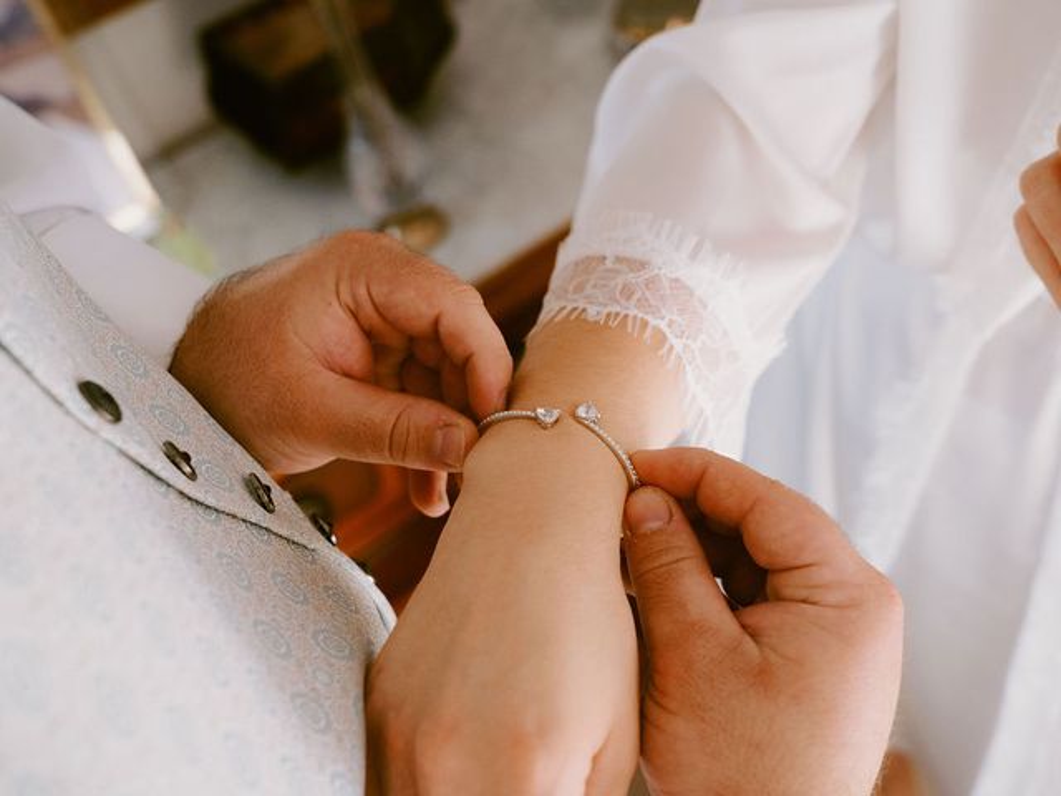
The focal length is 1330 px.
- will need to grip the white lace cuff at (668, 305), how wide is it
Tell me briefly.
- Approximately 9.7 centimeters.
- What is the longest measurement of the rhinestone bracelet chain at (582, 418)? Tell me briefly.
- Around 5.3 centimeters long.
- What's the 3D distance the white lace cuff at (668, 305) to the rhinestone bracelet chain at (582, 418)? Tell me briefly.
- 6.8 centimeters or so.
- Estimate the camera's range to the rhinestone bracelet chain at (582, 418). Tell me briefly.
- About 49.0 centimeters.
